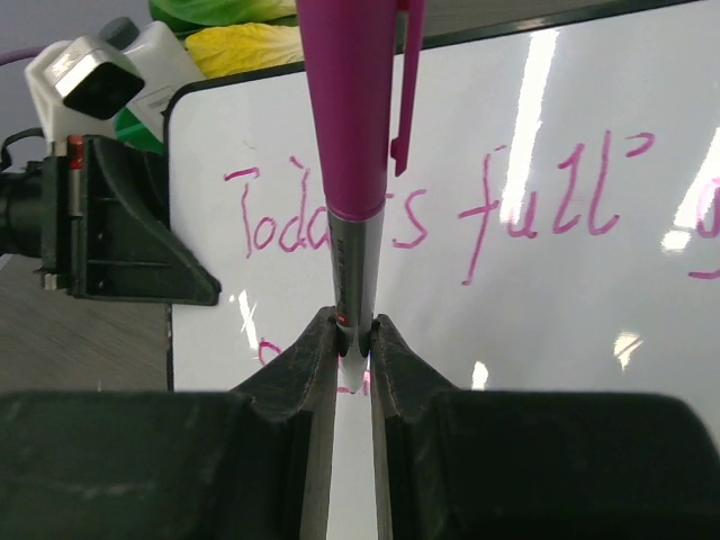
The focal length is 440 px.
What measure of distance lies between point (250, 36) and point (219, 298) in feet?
1.110

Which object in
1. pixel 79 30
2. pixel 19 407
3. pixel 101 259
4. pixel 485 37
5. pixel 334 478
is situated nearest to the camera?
pixel 19 407

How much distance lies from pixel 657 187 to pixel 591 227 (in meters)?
0.028

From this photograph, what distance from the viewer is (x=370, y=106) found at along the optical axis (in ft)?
0.198

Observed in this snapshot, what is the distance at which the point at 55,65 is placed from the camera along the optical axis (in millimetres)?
259

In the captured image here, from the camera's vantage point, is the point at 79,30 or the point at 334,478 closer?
the point at 334,478

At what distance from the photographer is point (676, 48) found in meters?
0.170

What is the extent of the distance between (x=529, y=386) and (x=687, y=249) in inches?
3.30

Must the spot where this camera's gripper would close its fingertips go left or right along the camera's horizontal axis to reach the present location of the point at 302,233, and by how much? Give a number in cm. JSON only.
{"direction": "left", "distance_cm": 3.1}

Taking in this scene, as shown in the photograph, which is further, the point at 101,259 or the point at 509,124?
the point at 101,259

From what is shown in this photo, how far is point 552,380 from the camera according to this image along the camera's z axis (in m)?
0.192

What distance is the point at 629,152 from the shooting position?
0.177 metres

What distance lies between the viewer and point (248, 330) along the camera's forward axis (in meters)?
0.267

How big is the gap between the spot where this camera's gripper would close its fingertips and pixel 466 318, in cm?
7.9

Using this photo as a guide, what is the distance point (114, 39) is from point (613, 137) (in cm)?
41.4

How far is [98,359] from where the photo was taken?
0.445 meters

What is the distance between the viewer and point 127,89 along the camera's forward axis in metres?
0.287

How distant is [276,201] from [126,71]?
13.4cm

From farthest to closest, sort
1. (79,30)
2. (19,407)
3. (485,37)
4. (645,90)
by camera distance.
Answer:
(79,30) → (485,37) → (645,90) → (19,407)

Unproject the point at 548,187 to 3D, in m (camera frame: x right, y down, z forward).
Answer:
(0.081, -0.036, 0.191)

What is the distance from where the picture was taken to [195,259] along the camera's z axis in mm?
279

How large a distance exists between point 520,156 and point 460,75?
0.160 feet

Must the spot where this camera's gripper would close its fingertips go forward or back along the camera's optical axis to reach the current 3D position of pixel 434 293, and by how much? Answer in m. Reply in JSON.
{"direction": "forward", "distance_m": 0.066}

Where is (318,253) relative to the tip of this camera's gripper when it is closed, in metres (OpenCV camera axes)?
(-0.021, -0.027, 0.094)

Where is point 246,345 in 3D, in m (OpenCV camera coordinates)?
(-0.070, 0.047, 0.268)

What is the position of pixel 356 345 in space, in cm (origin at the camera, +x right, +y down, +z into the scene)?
(-0.2, 2.3, 13.4)

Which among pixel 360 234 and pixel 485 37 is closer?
pixel 360 234
